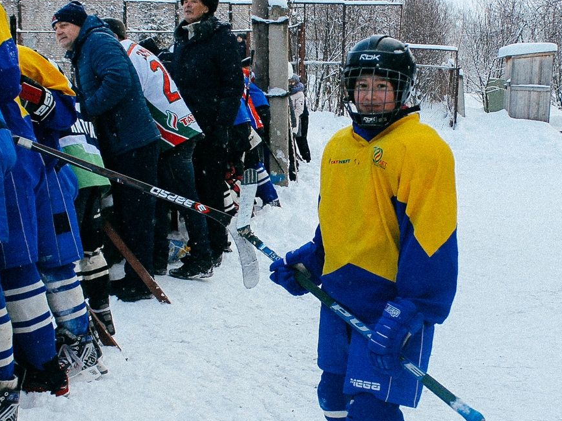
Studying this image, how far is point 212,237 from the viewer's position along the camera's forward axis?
652 centimetres

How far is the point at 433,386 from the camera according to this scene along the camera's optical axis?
2255 millimetres

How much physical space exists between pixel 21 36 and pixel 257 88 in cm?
662

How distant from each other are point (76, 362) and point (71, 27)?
2420 mm

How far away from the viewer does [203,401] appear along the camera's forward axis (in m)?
3.70

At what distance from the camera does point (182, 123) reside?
5559mm

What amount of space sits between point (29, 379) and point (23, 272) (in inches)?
21.8

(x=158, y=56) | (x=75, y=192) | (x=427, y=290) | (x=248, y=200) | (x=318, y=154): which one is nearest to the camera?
(x=427, y=290)

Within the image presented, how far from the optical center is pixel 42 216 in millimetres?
3633

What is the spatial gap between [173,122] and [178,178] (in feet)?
1.54

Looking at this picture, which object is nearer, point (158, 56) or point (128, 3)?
point (158, 56)

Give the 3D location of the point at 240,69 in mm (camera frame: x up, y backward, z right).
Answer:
(1193, -6052, -340)

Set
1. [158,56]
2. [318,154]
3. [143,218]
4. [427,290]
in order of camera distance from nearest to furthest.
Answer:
1. [427,290]
2. [143,218]
3. [158,56]
4. [318,154]

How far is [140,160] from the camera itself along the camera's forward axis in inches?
204

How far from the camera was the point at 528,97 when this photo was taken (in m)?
21.9

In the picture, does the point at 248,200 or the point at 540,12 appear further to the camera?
the point at 540,12

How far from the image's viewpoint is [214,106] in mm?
6090

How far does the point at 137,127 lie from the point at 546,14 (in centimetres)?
2982

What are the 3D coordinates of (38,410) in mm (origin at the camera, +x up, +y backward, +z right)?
(-932, -3379, -1119)

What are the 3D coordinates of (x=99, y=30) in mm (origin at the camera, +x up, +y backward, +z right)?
(1251, -5037, -1252)

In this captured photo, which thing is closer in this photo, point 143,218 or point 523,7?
point 143,218

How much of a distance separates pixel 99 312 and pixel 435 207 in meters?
2.78

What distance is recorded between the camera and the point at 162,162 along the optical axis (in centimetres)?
571
